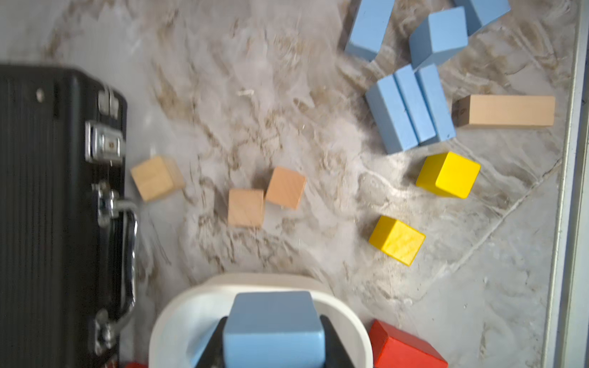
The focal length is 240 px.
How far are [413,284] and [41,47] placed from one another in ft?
1.39

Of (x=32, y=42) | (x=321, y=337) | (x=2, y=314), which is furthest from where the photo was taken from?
(x=32, y=42)

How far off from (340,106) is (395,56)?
6.9 cm

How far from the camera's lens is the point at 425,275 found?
0.24m

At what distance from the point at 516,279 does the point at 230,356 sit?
0.995ft

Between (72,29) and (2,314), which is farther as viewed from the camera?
(72,29)

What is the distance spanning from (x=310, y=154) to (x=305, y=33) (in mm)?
109

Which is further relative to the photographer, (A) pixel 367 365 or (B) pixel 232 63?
(B) pixel 232 63

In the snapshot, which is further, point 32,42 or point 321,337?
point 32,42

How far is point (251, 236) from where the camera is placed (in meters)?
0.23

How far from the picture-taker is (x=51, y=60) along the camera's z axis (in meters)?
0.22

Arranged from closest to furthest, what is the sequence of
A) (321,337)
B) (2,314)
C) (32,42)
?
(321,337), (2,314), (32,42)

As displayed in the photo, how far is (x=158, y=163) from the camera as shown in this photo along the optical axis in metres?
0.20

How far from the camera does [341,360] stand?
70 millimetres

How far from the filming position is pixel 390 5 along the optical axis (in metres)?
0.23

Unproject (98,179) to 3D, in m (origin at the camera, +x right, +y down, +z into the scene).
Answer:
(-0.159, -0.003, 0.181)

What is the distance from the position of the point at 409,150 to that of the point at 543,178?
133 millimetres

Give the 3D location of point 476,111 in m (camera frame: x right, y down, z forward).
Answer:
(0.164, -0.061, 0.234)

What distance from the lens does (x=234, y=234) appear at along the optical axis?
0.757 ft

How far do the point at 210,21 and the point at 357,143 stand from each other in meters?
0.18

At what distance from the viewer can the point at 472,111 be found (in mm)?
234

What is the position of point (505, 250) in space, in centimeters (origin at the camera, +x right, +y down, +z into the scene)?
(20.6, 6.2, 25.1)

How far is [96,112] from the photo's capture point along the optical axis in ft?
0.59
